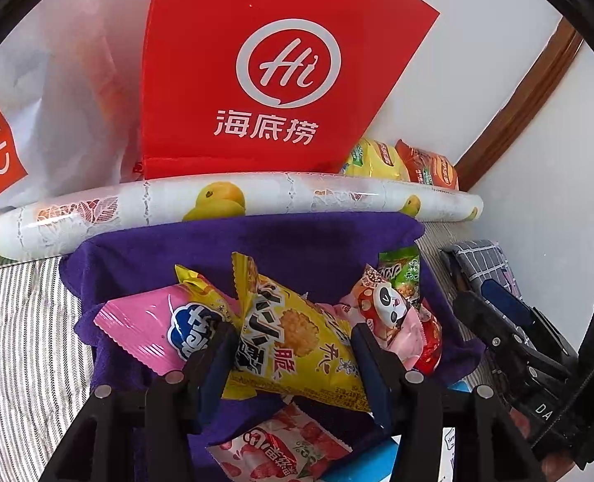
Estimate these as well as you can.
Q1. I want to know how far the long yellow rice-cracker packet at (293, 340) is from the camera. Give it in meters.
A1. It's 0.101 m away.

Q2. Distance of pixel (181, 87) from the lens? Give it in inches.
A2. Somewhere near 6.1 in.

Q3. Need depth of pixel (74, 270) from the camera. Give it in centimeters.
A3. The camera is 14.5 cm from pixel (74, 270).

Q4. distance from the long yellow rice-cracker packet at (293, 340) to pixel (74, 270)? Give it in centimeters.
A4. That's roughly 18.5 cm.

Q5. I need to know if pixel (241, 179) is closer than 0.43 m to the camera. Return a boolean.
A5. True

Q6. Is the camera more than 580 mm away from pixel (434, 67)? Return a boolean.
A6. False

